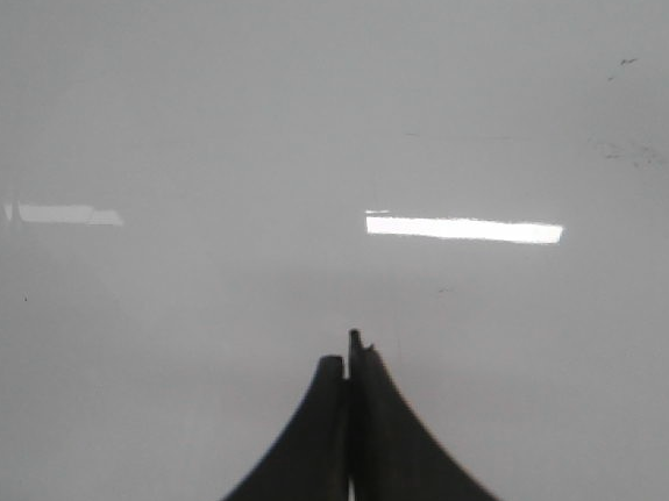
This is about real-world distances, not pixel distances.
The point at [652, 479] and the point at [132, 65] are 42 centimetres apart.
The distance between the lens and the point at [652, 479] is 34 centimetres.
The distance from the camera to the point at [375, 251] comes out to 36 centimetres.
The scene depth at the point at [557, 253] is 35 centimetres.
From the lens, the point at [553, 313] is about 35 centimetres away.
The 3D distance between the point at [553, 313] and the point at [549, 484] comes to 10 centimetres.
The estimated depth of the point at [549, 484] from the camera is 35 centimetres.
